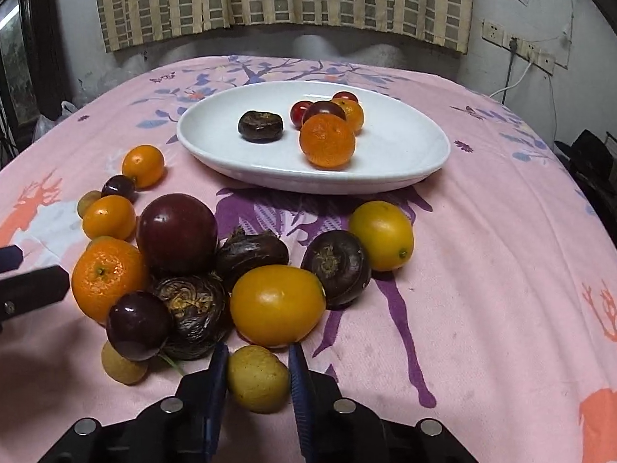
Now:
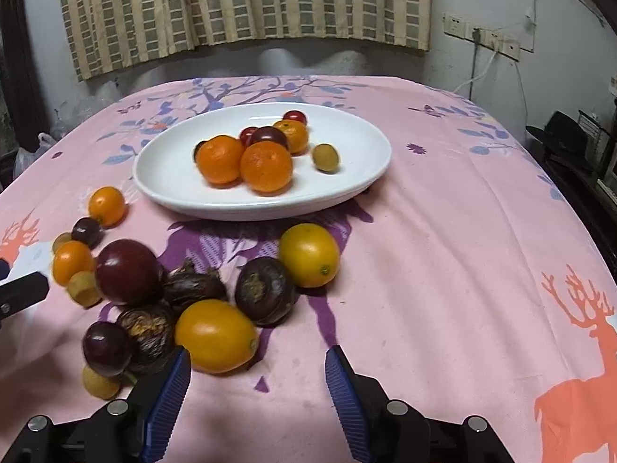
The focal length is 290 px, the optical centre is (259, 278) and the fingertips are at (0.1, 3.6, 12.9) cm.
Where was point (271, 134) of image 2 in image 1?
[330, 109]
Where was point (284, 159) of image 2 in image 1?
[348, 135]
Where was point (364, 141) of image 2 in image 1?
[420, 130]
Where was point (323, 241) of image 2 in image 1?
[401, 221]
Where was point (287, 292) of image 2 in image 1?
[364, 270]
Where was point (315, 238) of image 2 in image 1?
[393, 217]
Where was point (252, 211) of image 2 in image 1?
[316, 182]
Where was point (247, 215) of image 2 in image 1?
[309, 185]
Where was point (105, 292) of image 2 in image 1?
[148, 254]
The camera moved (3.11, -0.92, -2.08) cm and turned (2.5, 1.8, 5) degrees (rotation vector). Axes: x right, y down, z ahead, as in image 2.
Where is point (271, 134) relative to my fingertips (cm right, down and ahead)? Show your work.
Match in image 1: (330, 109)
Lens distortion: too large to triangulate
Depth: about 24.1 cm
Right of the camera: about 1.1 cm
Down from the camera: about -13.1 cm
Offset = (right, down, depth) - fingertips = (1.1, -13.1, 24.1) - (0.1, 3.6, 12.9) = (1.0, -16.7, 11.2) cm
Is that point where the fingertips would close? no
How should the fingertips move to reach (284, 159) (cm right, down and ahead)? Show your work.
Match in image 1: (348, 135)
Lens distortion: too large to triangulate
Depth: about 22.0 cm
Right of the camera: about 2.0 cm
Down from the camera: about -9.6 cm
Offset = (right, down, depth) - fingertips = (2.0, -9.6, 22.0) - (0.1, 3.6, 12.9) = (1.9, -13.2, 9.1) cm
Is that point where the fingertips would close? no
